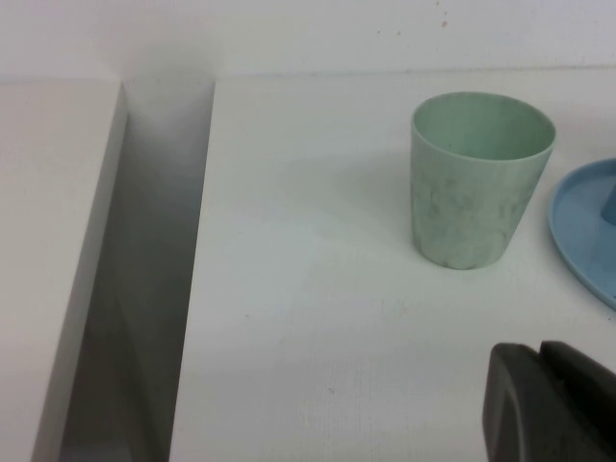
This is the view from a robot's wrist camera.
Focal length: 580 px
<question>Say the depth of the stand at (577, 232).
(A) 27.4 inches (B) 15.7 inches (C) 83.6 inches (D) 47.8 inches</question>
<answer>(B)</answer>
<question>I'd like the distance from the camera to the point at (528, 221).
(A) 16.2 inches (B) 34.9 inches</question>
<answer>(A)</answer>
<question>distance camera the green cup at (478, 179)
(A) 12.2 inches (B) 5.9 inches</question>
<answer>(A)</answer>
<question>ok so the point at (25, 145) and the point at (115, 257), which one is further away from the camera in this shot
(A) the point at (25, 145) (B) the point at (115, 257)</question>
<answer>(B)</answer>
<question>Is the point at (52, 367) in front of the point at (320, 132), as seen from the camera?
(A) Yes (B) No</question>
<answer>(A)</answer>
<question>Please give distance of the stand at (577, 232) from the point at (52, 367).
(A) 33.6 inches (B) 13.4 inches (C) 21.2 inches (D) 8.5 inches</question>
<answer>(B)</answer>
